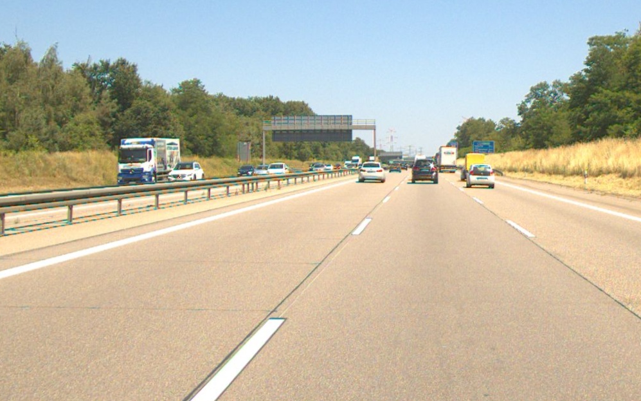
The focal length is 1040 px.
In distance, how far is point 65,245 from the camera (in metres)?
18.6

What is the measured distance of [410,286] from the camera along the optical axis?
13012mm

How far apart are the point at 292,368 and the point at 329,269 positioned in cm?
700

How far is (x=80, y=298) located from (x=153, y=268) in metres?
3.09

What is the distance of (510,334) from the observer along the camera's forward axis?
30.1 ft

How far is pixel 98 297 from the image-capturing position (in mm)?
11745

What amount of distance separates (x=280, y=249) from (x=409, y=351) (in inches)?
377

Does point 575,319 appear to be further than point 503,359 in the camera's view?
Yes

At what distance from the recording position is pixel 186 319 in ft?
33.2

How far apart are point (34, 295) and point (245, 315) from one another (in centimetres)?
289

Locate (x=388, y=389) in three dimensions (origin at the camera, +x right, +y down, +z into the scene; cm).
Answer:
(46, 121, 702)

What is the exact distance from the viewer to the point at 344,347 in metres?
8.65

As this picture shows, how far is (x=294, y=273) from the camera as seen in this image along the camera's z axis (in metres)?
14.3

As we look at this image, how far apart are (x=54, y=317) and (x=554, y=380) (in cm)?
520

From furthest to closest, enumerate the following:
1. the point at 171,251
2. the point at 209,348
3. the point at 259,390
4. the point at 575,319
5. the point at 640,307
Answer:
the point at 171,251 > the point at 640,307 > the point at 575,319 > the point at 209,348 > the point at 259,390

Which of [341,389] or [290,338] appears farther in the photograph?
[290,338]

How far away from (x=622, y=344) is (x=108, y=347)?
4224 millimetres

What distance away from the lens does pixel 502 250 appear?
17902 mm

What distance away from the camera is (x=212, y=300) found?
455 inches

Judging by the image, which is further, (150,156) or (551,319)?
(150,156)

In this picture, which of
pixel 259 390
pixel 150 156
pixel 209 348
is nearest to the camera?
pixel 259 390

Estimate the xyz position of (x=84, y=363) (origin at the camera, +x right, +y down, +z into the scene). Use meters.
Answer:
(-1.74, 1.15, 8.08)

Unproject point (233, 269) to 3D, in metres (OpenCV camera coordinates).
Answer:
(-1.18, 0.90, 14.60)
